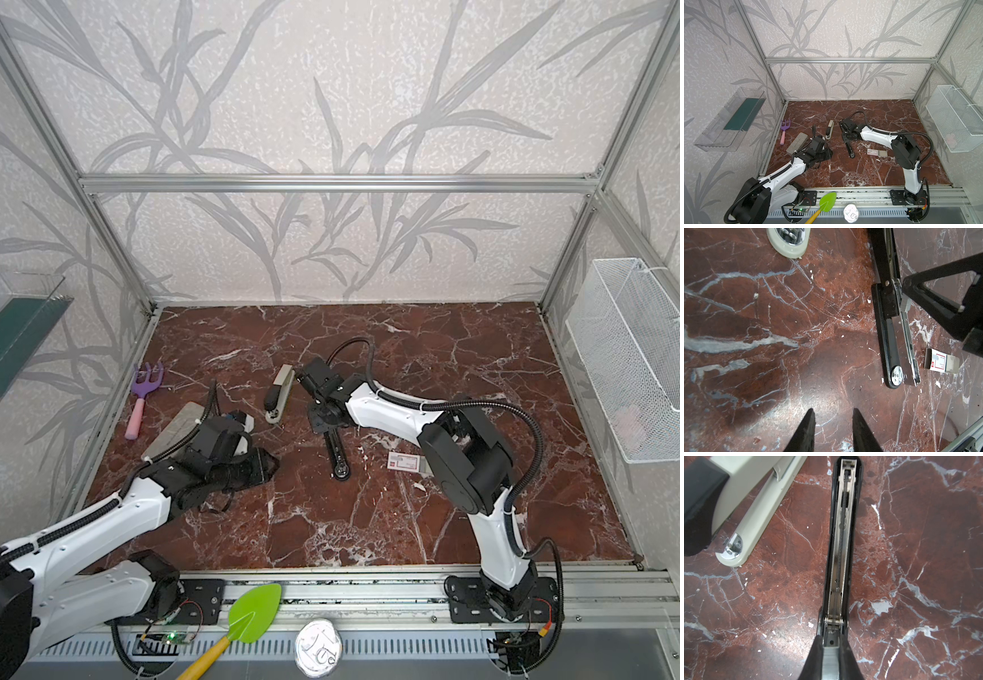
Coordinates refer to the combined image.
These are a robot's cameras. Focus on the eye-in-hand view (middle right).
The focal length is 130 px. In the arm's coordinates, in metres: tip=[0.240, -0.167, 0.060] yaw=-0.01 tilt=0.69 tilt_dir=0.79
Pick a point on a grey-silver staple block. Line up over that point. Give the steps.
Grey-silver staple block: pixel (906, 304)
Where the gripper would land: (807, 393)
Error right in the image ≈ 0.119 m
Error up in the image ≈ 0.098 m
Image right, in the arm's axes = (cos(yaw), sin(yaw)) = (cos(-0.01), sin(-0.01)) = (1.000, -0.010)
Image up, in the arm's axes = (-sin(yaw), cos(yaw)) = (0.010, 1.000)
Move = error right × image right + error up × image up = 0.119 × (1.000, -0.010) + 0.098 × (0.010, 1.000) = (0.120, 0.097) m
Goal = tip + move = (0.240, -0.167) + (0.120, 0.097) = (0.360, -0.070) m
Distance to move = √(0.120² + 0.097²) = 0.154 m
Lined up already (within 0.02 m)? 0.154 ≥ 0.02, so no
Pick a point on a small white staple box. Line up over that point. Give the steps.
Small white staple box: pixel (939, 361)
Where the gripper would land: (807, 393)
Error right in the image ≈ 0.282 m
Error up in the image ≈ 0.017 m
Image right, in the arm's axes = (cos(yaw), sin(yaw)) = (cos(-0.01), sin(-0.01)) = (1.000, -0.010)
Image up, in the arm's axes = (-sin(yaw), cos(yaw)) = (0.010, 1.000)
Move = error right × image right + error up × image up = 0.282 × (1.000, -0.010) + 0.017 × (0.010, 1.000) = (0.282, 0.014) m
Goal = tip + move = (0.240, -0.167) + (0.282, 0.014) = (0.522, -0.153) m
Distance to move = √(0.282² + 0.014²) = 0.282 m
Lined up already (within 0.02 m)? 0.282 ≥ 0.02, so no
